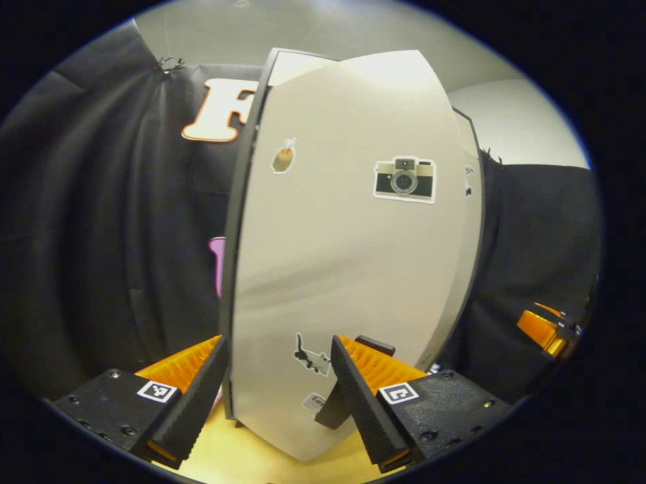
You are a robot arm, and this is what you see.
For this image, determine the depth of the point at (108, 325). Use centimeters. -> It's roughly 40.0 cm from the lens.
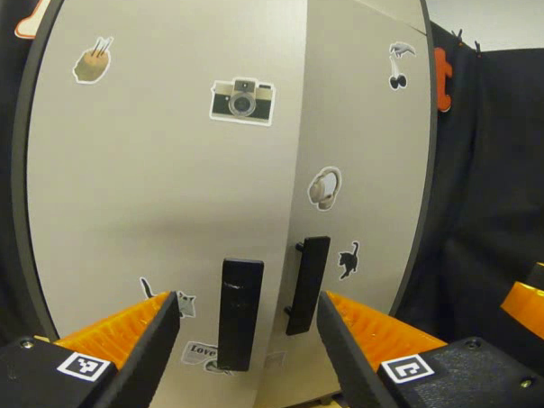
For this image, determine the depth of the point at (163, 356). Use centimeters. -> It's roughly 10.9 cm from the lens.
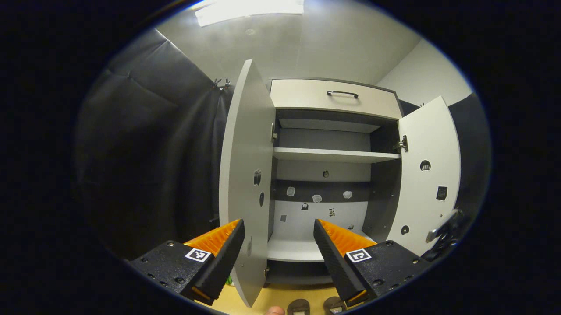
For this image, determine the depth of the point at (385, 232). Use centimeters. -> It's roughly 39.8 cm from the lens.
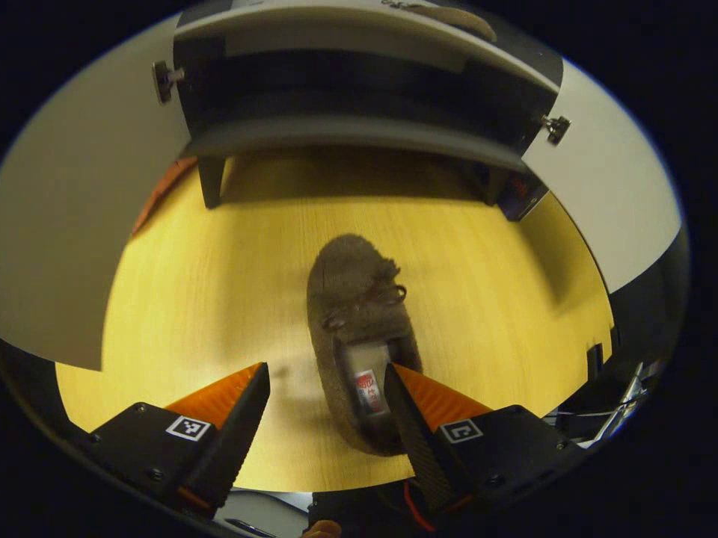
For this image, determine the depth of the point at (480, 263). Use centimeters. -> It's roughly 27.0 cm from the lens.
